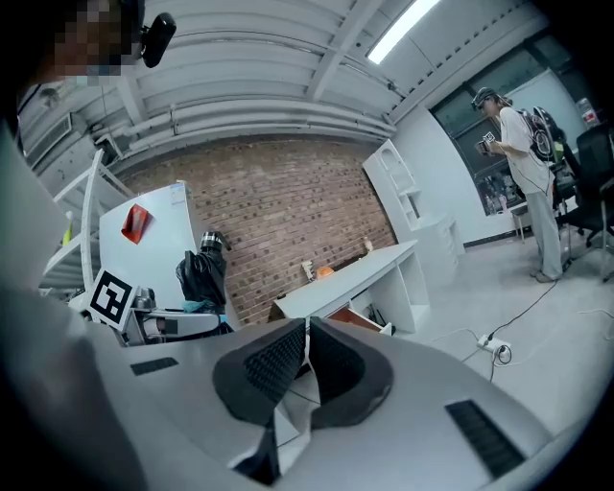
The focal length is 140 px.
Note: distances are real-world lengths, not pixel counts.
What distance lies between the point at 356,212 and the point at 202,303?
1.737m

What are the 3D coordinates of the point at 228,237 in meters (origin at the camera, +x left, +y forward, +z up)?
(0.653, 1.100, 0.082)

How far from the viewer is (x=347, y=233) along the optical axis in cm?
155.5

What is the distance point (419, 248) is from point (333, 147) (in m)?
1.775

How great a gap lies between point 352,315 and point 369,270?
304mm

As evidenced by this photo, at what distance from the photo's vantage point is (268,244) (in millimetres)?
1217

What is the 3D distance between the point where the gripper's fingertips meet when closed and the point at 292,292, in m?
1.099

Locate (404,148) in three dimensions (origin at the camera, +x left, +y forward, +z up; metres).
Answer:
(-1.746, 2.051, 1.809)

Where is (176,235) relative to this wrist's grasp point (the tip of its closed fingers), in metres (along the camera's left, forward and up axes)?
(0.541, 0.370, 0.102)

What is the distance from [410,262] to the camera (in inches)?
45.22

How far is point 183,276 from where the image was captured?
0.173m

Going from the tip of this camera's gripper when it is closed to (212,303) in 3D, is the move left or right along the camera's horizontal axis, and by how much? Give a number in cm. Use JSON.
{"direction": "left", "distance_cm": 14.3}

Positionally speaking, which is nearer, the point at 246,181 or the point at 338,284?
the point at 338,284

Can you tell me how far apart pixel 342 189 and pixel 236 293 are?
157.0 centimetres

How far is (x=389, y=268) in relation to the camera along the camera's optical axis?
3.104 ft

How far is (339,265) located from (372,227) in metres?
0.717

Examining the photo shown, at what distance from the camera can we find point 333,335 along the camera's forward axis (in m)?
0.079

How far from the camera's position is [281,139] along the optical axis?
4.933 ft

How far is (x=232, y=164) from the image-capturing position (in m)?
1.225

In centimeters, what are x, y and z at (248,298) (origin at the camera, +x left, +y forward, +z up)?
(47.2, 106.8, -40.9)

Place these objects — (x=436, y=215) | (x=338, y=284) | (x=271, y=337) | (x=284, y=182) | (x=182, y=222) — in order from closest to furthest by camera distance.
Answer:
(x=271, y=337) → (x=182, y=222) → (x=338, y=284) → (x=284, y=182) → (x=436, y=215)

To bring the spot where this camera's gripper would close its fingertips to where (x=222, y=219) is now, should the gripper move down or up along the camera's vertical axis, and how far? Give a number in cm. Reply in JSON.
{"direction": "up", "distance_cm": 29.1}

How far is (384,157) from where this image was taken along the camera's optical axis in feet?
5.131

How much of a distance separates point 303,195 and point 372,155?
1.144 meters

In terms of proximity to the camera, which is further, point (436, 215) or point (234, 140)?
point (436, 215)

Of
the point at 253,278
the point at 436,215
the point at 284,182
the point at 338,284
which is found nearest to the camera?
the point at 338,284
